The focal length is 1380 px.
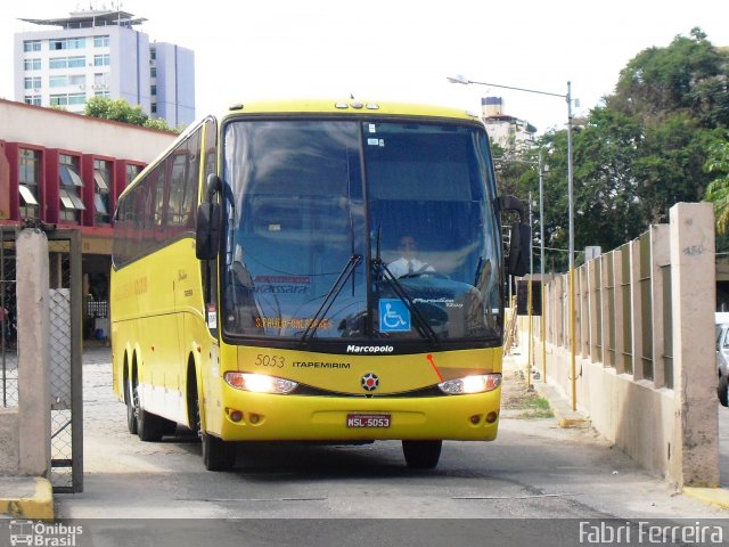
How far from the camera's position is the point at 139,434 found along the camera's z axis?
1931cm

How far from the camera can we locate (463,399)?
1280 cm

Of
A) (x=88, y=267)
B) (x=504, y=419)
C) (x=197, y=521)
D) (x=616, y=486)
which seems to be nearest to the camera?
(x=197, y=521)

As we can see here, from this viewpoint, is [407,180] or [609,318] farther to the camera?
[609,318]

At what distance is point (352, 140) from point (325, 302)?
1638mm

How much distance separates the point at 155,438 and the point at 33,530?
9.72m

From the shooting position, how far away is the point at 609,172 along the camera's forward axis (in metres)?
74.1

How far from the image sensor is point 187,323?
580 inches

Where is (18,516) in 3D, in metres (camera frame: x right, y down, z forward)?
(-2.41, 1.69, 9.63)

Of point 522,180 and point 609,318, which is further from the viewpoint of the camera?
point 522,180

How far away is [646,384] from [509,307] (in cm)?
4163

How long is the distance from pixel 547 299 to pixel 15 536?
2539 centimetres

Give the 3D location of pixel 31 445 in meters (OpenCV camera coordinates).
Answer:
(-2.63, 1.36, 10.95)

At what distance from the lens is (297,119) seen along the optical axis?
13.1 meters

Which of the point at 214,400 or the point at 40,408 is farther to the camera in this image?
the point at 214,400

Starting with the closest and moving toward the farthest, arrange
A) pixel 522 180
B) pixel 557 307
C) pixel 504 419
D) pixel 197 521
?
pixel 197 521 → pixel 504 419 → pixel 557 307 → pixel 522 180

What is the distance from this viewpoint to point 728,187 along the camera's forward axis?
2250 inches

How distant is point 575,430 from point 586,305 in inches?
85.5

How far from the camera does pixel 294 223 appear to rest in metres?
12.7

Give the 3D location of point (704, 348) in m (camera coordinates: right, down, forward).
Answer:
(2.95, 0.65, 12.01)

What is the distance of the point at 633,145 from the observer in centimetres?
7462

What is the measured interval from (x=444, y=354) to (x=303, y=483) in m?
1.77

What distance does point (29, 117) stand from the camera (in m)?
52.5
